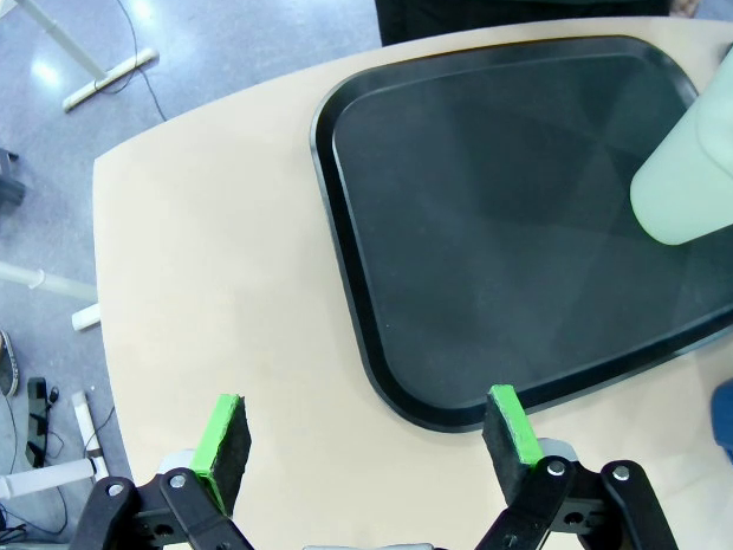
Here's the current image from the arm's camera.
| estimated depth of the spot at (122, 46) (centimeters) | 151.8 |
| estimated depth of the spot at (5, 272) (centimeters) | 76.4 |
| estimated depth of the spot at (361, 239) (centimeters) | 28.9 |
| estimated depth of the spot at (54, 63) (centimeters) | 160.6 |
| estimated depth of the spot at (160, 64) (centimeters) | 145.6 |
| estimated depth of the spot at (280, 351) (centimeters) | 28.3 |
